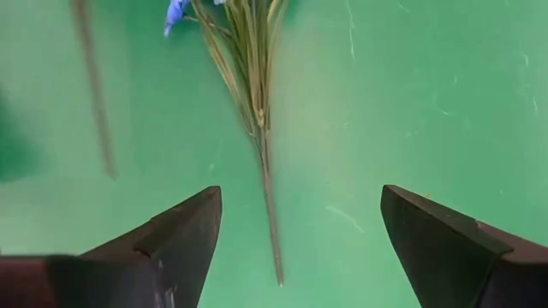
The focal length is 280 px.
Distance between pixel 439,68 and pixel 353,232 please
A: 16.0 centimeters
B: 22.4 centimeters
A

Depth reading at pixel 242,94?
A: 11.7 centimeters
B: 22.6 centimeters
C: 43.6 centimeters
B

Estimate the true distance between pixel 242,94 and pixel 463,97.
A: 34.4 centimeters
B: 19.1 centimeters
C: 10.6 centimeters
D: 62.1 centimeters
B

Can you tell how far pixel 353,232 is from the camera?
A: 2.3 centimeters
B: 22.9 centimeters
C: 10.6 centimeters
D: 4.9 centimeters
B

